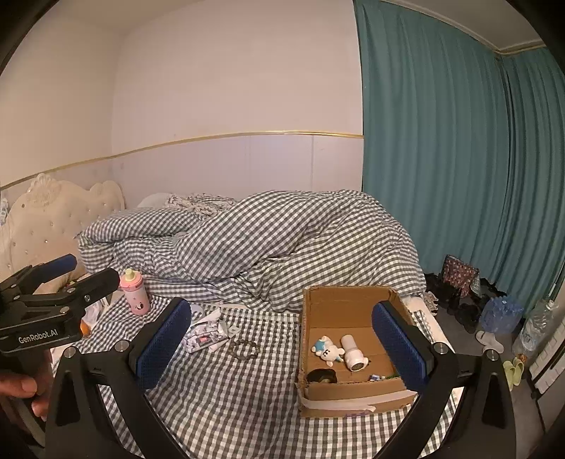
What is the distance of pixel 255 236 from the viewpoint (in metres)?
0.608

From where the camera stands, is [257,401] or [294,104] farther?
[294,104]

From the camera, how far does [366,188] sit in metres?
1.376

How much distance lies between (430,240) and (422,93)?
1162 mm

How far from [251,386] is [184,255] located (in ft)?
1.393

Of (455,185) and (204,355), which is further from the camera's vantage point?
(455,185)

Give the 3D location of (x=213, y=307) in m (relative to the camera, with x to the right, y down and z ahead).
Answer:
(-0.220, 0.226, 0.653)

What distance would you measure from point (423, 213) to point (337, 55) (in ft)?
4.220

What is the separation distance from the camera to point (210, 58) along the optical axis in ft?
3.598

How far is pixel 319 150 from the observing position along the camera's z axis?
1285 mm

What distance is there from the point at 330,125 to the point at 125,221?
1.229 metres

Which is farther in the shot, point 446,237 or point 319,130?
point 446,237

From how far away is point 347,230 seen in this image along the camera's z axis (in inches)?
24.80

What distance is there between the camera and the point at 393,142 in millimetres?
1233

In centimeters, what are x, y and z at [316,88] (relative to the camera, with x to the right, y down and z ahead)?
(21.3, -93.7, 113.1)

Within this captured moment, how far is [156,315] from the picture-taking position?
1.976 feet

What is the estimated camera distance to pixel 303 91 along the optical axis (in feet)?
3.776

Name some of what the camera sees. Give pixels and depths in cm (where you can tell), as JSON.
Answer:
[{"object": "white cylinder", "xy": [353, 352], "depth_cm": 42.4}, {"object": "white bear toy", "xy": [327, 350], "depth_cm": 43.9}, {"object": "crumpled tissue pack", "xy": [205, 335], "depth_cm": 49.0}, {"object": "cardboard box", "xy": [339, 304], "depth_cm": 51.3}, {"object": "pink bottle", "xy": [135, 293], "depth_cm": 56.8}, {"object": "bead bracelet", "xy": [244, 348]}]
